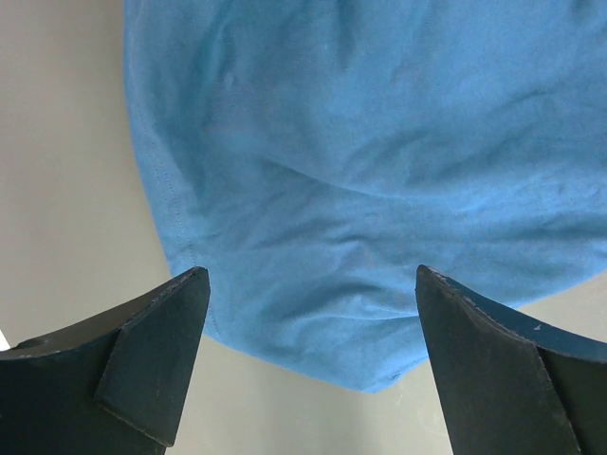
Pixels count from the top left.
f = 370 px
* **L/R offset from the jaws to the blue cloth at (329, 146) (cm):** right 1.0
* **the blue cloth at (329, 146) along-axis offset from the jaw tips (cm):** 9.2
